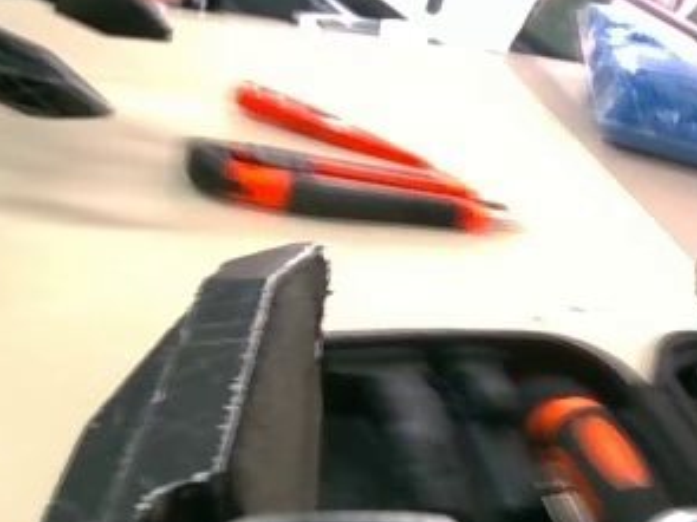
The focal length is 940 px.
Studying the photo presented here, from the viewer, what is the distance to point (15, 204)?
1.228ft

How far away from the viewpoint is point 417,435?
0.27 m

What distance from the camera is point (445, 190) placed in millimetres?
436

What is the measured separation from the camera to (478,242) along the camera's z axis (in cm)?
42.7

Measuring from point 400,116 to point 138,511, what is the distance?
18.72 inches

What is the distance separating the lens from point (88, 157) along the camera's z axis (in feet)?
1.37

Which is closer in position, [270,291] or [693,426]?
[270,291]

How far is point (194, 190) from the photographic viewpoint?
1.353 ft

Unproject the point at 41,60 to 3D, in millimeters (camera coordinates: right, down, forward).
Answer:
(-111, -74, 357)

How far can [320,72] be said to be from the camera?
1.861 feet

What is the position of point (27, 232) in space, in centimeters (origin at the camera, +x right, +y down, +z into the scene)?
(-11.7, -1.1, 36.0)

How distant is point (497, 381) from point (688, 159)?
0.31 meters

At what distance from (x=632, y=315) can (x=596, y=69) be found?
0.825 feet

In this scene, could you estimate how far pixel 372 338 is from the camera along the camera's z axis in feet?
0.97

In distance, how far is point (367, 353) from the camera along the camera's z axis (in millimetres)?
294

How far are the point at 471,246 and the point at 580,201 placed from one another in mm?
95

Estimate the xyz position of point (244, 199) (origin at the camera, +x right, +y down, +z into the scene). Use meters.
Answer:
(-0.043, -0.027, 0.408)

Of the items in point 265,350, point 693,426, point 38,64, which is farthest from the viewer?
point 38,64

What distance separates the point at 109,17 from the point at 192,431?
389mm

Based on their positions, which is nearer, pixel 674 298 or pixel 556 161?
pixel 674 298

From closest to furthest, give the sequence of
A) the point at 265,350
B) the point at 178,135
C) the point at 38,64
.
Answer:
the point at 265,350 → the point at 38,64 → the point at 178,135

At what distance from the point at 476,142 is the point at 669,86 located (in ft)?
0.43
